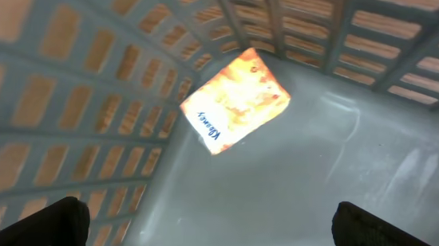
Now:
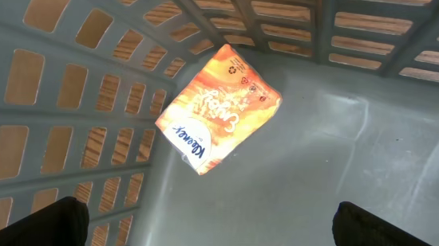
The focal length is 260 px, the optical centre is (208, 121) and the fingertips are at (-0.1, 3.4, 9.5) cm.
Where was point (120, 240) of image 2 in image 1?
[133, 205]
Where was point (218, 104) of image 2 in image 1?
[237, 97]
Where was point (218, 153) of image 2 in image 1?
[231, 138]
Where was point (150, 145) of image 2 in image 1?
[169, 125]
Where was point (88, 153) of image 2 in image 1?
[125, 121]
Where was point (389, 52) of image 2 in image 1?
[382, 72]
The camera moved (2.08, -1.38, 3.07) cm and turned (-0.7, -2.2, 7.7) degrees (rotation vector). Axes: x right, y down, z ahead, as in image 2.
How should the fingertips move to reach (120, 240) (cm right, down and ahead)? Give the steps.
Same point in image 1: (133, 205)
Lens distortion: small
With the camera's turn undone = (133, 205) rotated by (0.7, 2.2, -7.7) degrees = (155, 209)
Parallax in x = 155 − 120 = 35 px
Pixels from centre = 155 − 208 = -53 px
Depth = (focal length × move right − pixels from centre × move ahead) / parallax = (260 × 2.08 − (-53) × 3.07) / 35 = (540.8 − (-162.71)) / 35 = 703.51 / 35 = 20.1 cm
Right of the camera = (x − centre x) × depth / focal length = (120 − 208) × 20.1 / 260 = -6.8 cm
Down from the camera = (y − centre y) × depth / focal length = (240 − 121) × 20.1 / 260 = 9.2 cm
From the fingertips = (right, down, depth) − fingertips = (-6.8, 9.2, 20.1) − (-0.1, 3.4, 9.5) = (-6.7, 5.8, 10.6) cm
If I closed now, would that point be between the fingertips? no
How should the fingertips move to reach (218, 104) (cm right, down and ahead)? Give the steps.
Same point in image 1: (237, 97)
Lens distortion: small
With the camera's turn undone = (237, 97) rotated by (0.7, 2.2, -7.7) degrees = (243, 89)
Parallax in x = 243 − 218 = 25 px
Pixels from centre = 243 − 208 = 35 px
Depth = (focal length × move right − pixels from centre × move ahead) / parallax = (260 × 2.08 − 35 × 3.07) / 25 = (540.8 − 107.45) / 25 = 433.35 / 25 = 17.3 cm
Right of the camera = (x − centre x) × depth / focal length = (218 − 208) × 17.3 / 260 = 0.7 cm
Down from the camera = (y − centre y) × depth / focal length = (104 − 121) × 17.3 / 260 = -1.1 cm
From the fingertips = (right, down, depth) − fingertips = (0.7, -1.1, 17.3) − (-0.1, 3.4, 9.5) = (0.8, -4.5, 7.8) cm
If I closed now, would that point be between the fingertips? no
